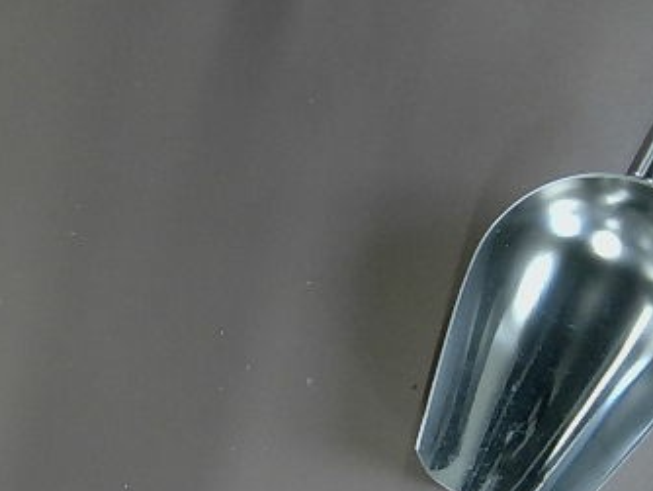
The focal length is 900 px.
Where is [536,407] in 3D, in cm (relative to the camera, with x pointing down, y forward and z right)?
(6.6, 36.5, 8.5)

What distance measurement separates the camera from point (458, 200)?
0.390 meters

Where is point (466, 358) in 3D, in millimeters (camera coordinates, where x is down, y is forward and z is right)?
(46, 366, 57)

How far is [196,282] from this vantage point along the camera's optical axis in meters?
0.390

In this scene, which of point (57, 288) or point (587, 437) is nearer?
point (587, 437)

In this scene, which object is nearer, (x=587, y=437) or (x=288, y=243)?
(x=587, y=437)

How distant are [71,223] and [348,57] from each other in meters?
0.140

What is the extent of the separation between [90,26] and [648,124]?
0.241 metres

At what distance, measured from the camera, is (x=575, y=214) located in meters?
0.353

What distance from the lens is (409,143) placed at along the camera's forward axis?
392 millimetres

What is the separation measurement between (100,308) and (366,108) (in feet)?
0.471

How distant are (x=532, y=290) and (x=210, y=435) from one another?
0.490 feet

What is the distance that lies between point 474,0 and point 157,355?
0.203 m

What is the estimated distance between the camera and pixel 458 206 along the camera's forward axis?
0.390 metres

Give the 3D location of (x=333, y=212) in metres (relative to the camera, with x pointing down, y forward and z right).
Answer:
(-0.014, 0.391, 0.003)

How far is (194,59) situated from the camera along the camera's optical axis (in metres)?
0.395

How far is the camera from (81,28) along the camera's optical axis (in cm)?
39.7

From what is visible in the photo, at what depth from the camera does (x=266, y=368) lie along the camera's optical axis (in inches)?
15.27

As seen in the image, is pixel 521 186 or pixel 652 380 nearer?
pixel 652 380

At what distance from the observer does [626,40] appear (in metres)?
0.392

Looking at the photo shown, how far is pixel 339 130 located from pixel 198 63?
0.067 metres
